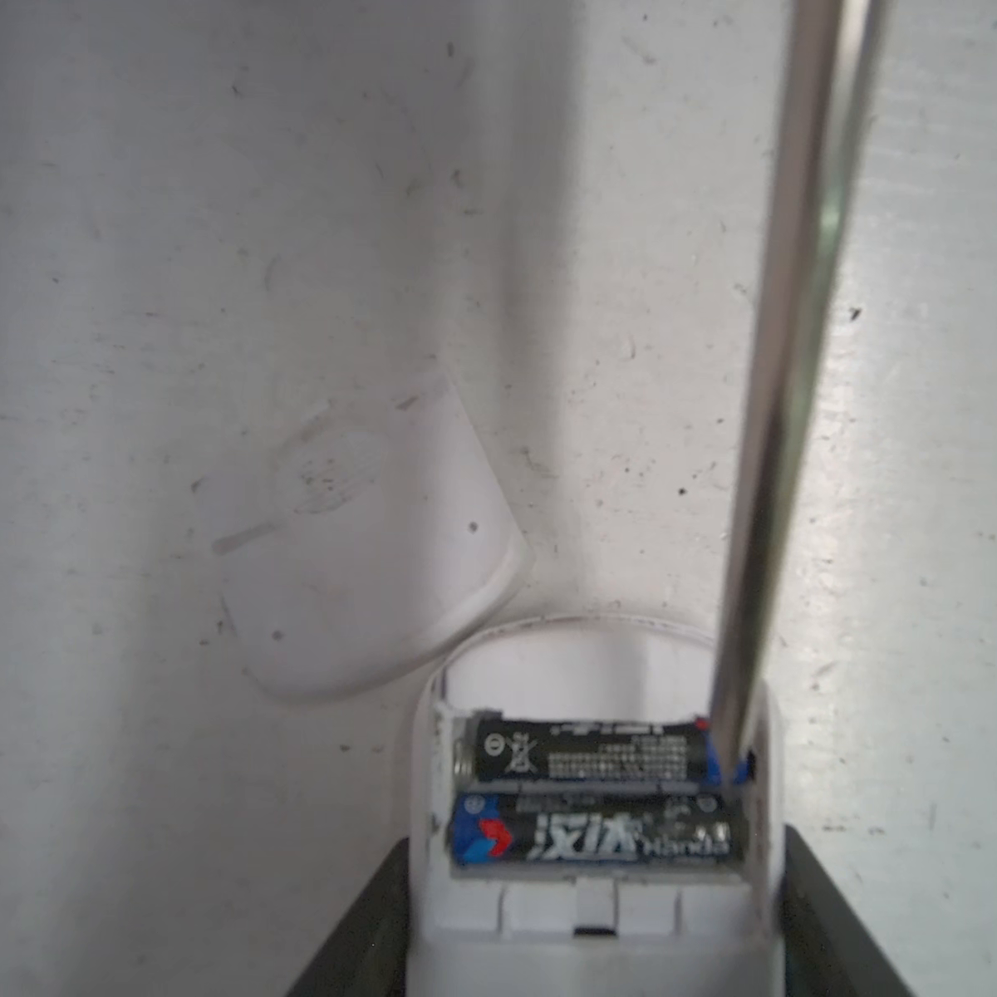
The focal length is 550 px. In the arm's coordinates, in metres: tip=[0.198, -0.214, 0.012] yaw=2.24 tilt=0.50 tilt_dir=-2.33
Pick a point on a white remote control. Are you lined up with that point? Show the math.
White remote control: at (597, 950)
Going straight down, the gripper lands at: (562, 862)
Gap right in the image ≈ 0.006 m
Gap up in the image ≈ -0.002 m
Image right, in the arm's axes = (cos(yaw), sin(yaw)) = (cos(2.24), sin(2.24)) = (-0.620, 0.784)
Image up, in the arm's axes = (-sin(yaw), cos(yaw)) = (-0.784, -0.620)
Move = gap right × image right + gap up × image up = 0.006 × (-0.620, 0.784) + (-0.002) × (-0.784, -0.620) = (-0.002, 0.006) m
New position = tip + move = (0.198, -0.214) + (-0.002, 0.006) = (0.196, -0.208) m
Length of the move = √((-0.002)² + 0.006²) = 0.006 m
Lined up (within 0.02 m)? 0.006 < 0.02, so yes
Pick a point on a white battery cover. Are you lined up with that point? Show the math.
White battery cover: at (373, 553)
Going straight down, the gripper lands at: (562, 862)
Gap right in the image ≈ -0.032 m
Gap up in the image ≈ 0.048 m
Image right, in the arm's axes = (cos(yaw), sin(yaw)) = (cos(2.24), sin(2.24)) = (-0.620, 0.784)
Image up, in the arm's axes = (-sin(yaw), cos(yaw)) = (-0.784, -0.620)
Move = gap right × image right + gap up × image up = -0.032 × (-0.620, 0.784) + 0.048 × (-0.784, -0.620) = (-0.018, -0.055) m
New position = tip + move = (0.198, -0.214) + (-0.018, -0.055) = (0.180, -0.269) m
Length of the move = √((-0.018)² + (-0.055)²) = 0.058 m
Lined up (within 0.02 m)? 0.058 ≥ 0.02, so no
